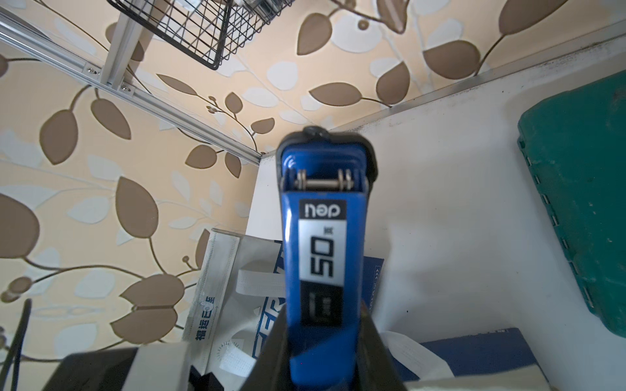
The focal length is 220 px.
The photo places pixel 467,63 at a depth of 38 cm.
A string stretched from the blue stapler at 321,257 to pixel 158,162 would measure 72 cm.
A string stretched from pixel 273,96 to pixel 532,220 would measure 51 cm.
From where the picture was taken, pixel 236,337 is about 28 cm away.
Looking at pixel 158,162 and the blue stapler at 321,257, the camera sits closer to the blue stapler at 321,257.
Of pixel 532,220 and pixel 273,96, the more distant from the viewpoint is pixel 273,96.
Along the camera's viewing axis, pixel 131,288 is 54 cm out.
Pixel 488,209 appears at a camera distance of 31 cm.
